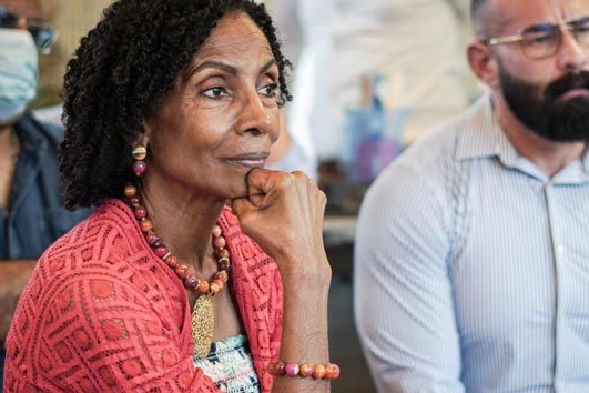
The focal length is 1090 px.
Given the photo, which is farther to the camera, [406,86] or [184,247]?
[406,86]

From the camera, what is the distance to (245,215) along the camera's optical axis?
1.62m

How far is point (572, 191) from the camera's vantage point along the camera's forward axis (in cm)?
243

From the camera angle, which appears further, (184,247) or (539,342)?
(539,342)

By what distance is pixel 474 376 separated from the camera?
7.87 ft

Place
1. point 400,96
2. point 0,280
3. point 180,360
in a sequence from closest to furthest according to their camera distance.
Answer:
point 180,360
point 0,280
point 400,96

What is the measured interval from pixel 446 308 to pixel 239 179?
88 centimetres

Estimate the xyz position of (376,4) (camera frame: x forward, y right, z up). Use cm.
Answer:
(411, 31, 72)

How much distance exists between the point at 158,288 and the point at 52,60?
3012 millimetres

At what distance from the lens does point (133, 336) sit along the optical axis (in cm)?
147

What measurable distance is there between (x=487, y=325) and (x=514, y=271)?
0.13m

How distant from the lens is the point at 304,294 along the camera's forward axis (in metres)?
1.56

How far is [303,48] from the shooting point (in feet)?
16.0

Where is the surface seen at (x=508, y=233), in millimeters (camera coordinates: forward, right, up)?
(2391, 472, -82)

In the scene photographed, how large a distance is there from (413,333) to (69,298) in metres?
1.05

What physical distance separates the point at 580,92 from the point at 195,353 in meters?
1.18

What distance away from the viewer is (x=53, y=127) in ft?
8.70

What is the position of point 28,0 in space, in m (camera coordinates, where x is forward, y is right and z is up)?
(2.62, -0.63, 0.46)

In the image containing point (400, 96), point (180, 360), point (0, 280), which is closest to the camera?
point (180, 360)

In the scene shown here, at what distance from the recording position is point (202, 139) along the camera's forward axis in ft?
5.31

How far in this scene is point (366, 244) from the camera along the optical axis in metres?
2.48

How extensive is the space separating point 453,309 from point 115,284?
1.09m

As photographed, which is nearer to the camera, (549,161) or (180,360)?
(180,360)
